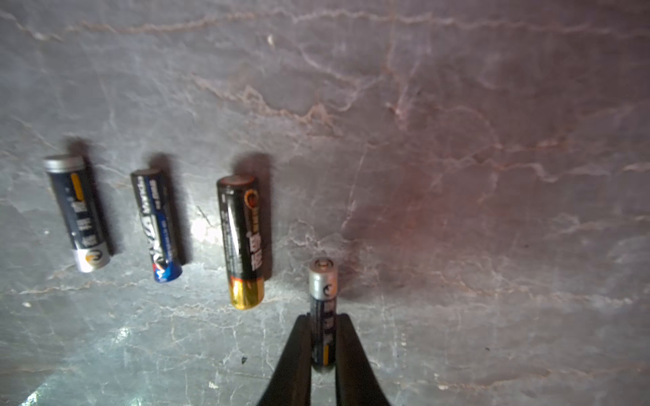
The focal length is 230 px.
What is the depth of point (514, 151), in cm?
8.4
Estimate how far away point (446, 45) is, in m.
0.073
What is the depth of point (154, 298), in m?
0.106
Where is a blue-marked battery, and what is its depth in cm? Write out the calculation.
Pixel: (147, 179)
Opposite edges: (146, 169), (171, 280)
Apparent size = sqrt((171 - 146)^2 + (280 - 169)^2) = 114 px
Actual size: about 4.2 cm
Distance from the camera = focal length * actual size / apparent size = 230 * 4.2 / 114 = 8.5 cm
